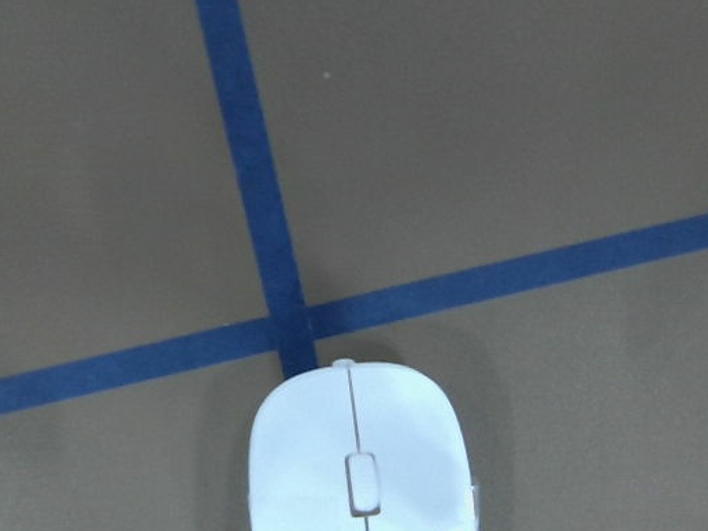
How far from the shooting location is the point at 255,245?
16.7 centimetres

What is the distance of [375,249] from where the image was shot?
0.172 m

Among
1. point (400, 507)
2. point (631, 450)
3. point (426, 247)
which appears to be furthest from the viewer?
point (631, 450)

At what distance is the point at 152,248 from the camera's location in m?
0.163

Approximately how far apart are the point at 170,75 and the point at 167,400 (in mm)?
85

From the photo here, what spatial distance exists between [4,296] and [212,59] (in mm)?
82

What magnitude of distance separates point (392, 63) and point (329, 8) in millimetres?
21

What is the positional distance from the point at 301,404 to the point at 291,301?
0.029 metres

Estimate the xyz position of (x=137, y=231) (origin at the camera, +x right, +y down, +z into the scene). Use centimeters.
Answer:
(-5.6, -0.9, 16.2)

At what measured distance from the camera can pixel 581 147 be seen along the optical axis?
17.3 cm

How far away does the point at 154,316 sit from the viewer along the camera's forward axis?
6.58 inches

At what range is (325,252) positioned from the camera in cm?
17.0

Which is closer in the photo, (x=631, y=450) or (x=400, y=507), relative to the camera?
(x=400, y=507)

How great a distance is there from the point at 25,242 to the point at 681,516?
205 millimetres

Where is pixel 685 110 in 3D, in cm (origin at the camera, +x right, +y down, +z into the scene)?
(8.9, -4.2, 17.5)

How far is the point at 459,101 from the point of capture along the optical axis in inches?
6.53

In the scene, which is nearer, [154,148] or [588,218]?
[154,148]

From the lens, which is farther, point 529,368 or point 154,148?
point 529,368

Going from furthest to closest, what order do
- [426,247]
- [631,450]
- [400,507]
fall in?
1. [631,450]
2. [426,247]
3. [400,507]

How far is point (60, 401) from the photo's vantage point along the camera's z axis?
0.168 m

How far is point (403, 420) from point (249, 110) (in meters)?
0.086

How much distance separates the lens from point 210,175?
0.529 feet

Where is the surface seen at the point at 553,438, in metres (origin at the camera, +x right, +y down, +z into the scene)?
(0.058, 0.050, 0.190)
